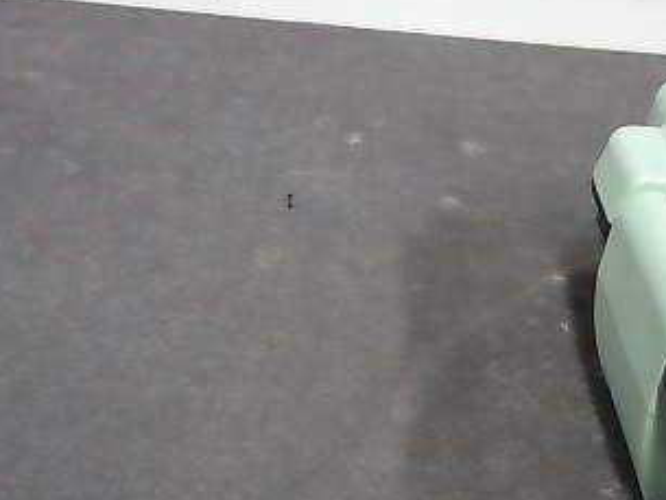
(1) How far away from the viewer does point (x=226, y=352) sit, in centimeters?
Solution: About 35.5 cm from the camera.
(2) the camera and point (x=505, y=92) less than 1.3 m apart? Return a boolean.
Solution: True
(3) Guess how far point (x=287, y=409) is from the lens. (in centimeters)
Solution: Close to 32.8 cm.
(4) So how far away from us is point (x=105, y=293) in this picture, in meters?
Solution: 0.385 m, roughly.
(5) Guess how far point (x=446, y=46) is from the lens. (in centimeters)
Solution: Its depth is about 67.8 cm.
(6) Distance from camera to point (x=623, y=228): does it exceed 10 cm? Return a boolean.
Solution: True
